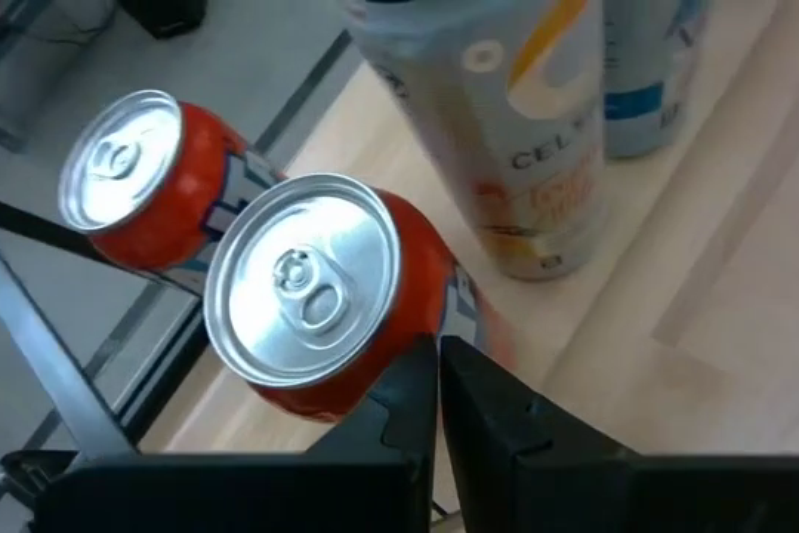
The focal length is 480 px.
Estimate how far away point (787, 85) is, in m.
0.25
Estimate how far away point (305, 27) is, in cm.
172.9
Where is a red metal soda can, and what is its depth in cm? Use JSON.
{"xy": [163, 175], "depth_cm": 15.0}
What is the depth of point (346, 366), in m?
0.10
